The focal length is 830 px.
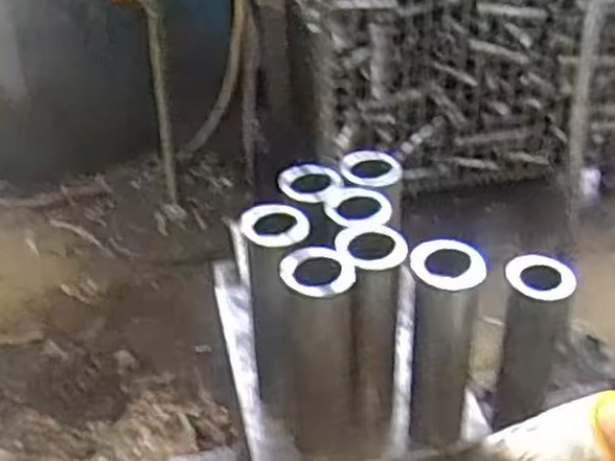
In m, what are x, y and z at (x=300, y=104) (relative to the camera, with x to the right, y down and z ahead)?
(-0.019, -0.354, 2.308)

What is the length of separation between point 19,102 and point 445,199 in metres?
1.225

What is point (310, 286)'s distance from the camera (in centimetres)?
54.1

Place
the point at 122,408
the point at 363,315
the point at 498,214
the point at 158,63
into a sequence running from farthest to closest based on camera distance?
the point at 498,214 > the point at 158,63 > the point at 122,408 > the point at 363,315

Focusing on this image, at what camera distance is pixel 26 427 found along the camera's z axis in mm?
1724

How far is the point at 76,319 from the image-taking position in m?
2.017

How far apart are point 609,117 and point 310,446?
183.6 cm

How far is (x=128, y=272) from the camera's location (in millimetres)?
2161

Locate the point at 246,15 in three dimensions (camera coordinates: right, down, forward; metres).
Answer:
(-0.165, -0.580, 2.215)

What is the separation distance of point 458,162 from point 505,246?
318 millimetres

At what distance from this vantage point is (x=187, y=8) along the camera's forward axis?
7.232ft

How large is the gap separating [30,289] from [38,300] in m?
0.034

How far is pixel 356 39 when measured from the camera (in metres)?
1.979

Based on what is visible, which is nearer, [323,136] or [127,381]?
[127,381]

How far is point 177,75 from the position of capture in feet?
7.525

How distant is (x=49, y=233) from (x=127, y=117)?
1.278ft

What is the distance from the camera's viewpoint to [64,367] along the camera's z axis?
6.148 ft

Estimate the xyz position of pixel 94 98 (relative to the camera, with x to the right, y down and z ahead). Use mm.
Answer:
(-599, -371, 2324)

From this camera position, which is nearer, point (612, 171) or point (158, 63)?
point (158, 63)

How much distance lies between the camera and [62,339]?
1.948 metres

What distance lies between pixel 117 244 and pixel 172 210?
0.215m

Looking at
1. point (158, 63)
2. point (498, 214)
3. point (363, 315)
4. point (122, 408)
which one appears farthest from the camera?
point (498, 214)

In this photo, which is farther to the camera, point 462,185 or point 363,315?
point 462,185
